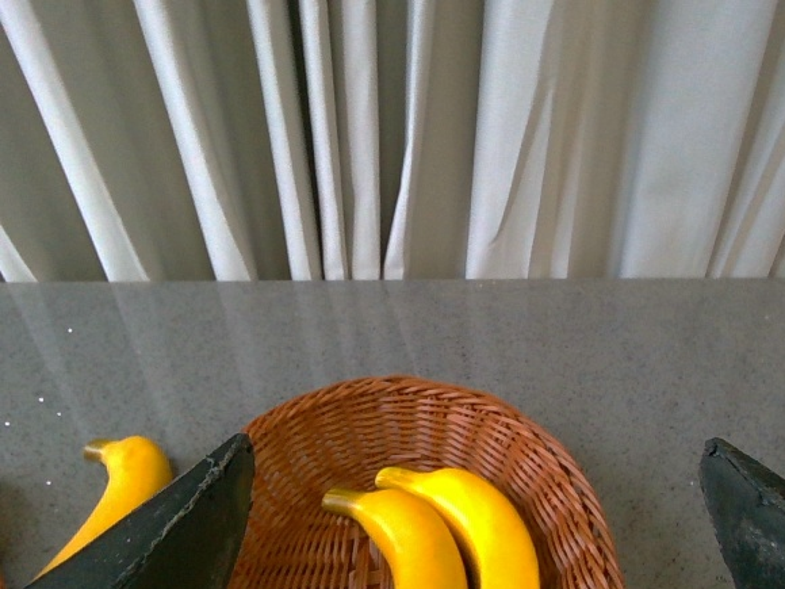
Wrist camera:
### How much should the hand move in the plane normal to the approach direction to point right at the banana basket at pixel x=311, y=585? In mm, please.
Left: 80 millimetres and down: 220 millimetres.

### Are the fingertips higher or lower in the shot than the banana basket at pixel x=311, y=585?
Higher.

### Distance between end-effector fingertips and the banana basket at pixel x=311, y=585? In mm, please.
264 millimetres.

